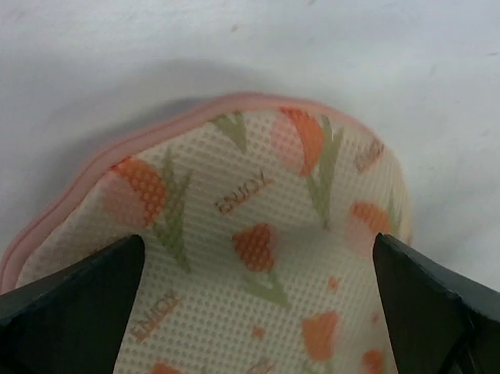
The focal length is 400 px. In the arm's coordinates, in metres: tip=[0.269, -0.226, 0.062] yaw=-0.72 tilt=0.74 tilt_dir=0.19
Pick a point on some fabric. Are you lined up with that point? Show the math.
Fabric: pixel (260, 208)
Spot straight below the gripper: (245, 224)
Gap right in the image ≈ 0.007 m
Gap up in the image ≈ 0.005 m
Image right, in the arm's axes = (cos(yaw), sin(yaw)) = (cos(-0.72), sin(-0.72)) = (0.752, -0.659)
Image up, in the arm's axes = (-sin(yaw), cos(yaw)) = (0.659, 0.752)
Move = gap right × image right + gap up × image up = 0.007 × (0.752, -0.659) + 0.005 × (0.659, 0.752) = (0.009, -0.001) m
Target = tip + move = (0.269, -0.226) + (0.009, -0.001) = (0.278, -0.227) m
Distance to move = √(0.009² + (-0.001)²) = 0.009 m
Lined up (within 0.02 m)? 0.009 < 0.02, so yes
